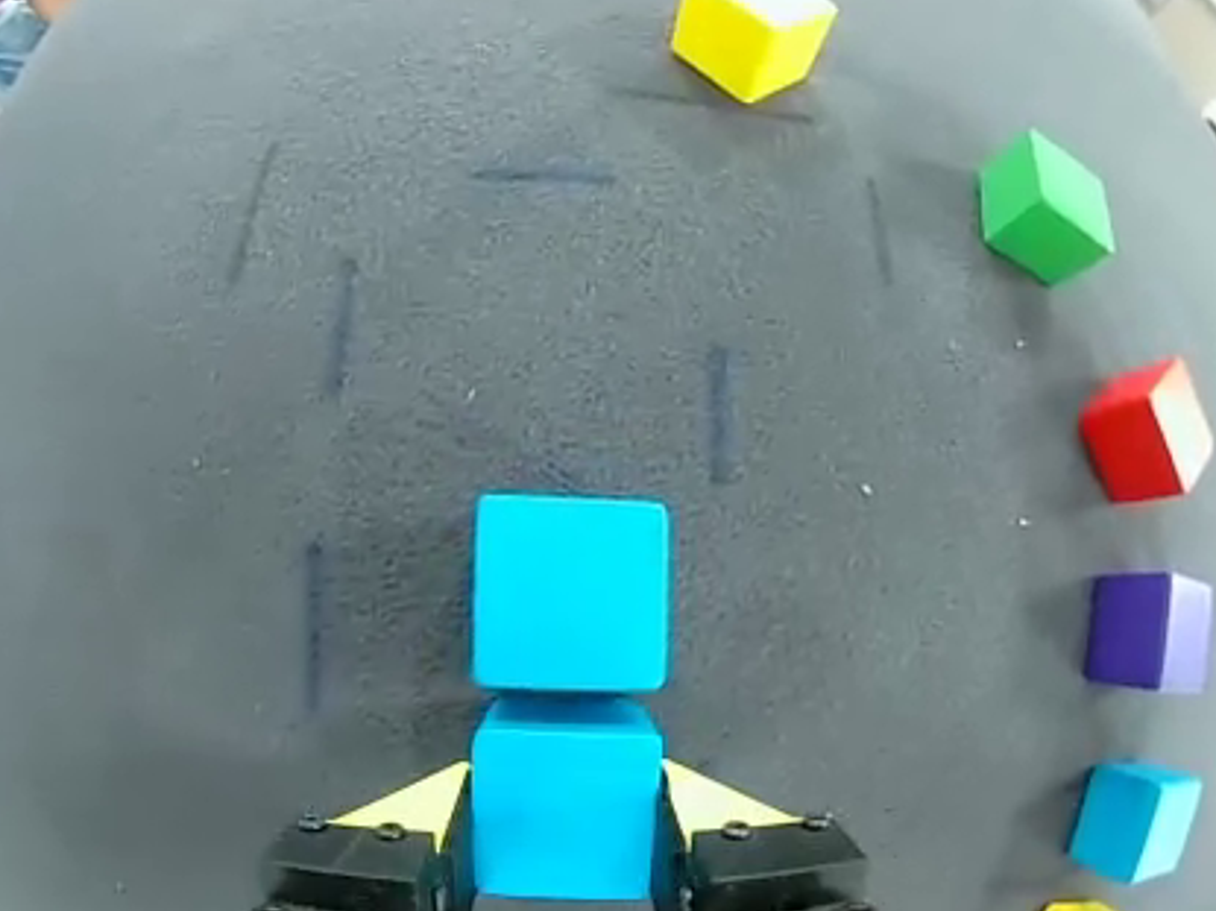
(1) To push the green cube @ (1044, 238) away from the yellow cube @ (751, 24), should I put my hand on the right or left side of the green cube @ (1044, 238), as seen from the camera?
Solution: Left.
(2) If this image were projected onto a see-through screen, is the green cube @ (1044, 238) on the right or left for viewers on the projector's side?
Solution: Right.
